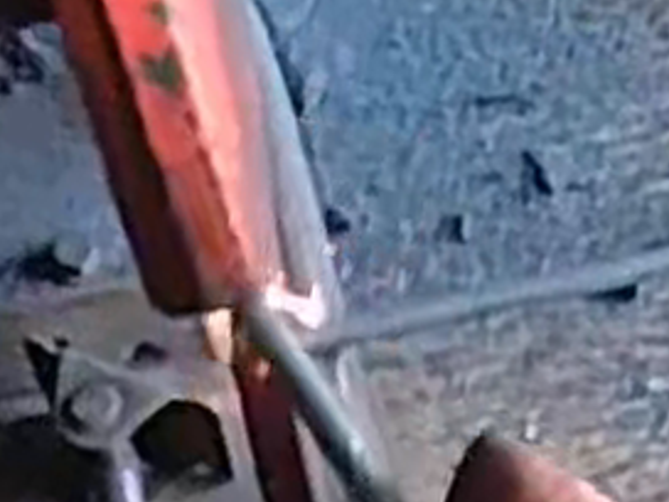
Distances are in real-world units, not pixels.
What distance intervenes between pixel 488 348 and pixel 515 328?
1.5 centimetres

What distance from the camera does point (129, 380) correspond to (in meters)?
0.68

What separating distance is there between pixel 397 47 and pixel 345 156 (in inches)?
2.51

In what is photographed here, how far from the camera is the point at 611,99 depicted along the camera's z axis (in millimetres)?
866

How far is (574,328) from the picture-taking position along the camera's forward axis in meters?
0.81

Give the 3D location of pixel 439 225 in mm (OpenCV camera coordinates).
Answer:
(47, -12, 840)

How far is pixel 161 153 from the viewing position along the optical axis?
0.39m

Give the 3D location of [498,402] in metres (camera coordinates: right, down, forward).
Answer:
(0.069, 0.063, 0.794)

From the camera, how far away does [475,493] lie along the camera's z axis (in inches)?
19.58

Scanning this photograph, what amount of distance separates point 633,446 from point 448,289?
0.347 ft

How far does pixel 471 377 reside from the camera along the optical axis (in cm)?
79.7

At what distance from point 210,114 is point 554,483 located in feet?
0.49

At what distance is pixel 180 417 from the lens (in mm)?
672

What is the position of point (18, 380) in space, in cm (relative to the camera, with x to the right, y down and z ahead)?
(-11.8, 4.8, 71.9)

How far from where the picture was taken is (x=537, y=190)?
0.84m

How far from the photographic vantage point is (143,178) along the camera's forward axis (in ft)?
1.31

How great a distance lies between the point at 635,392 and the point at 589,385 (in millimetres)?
20
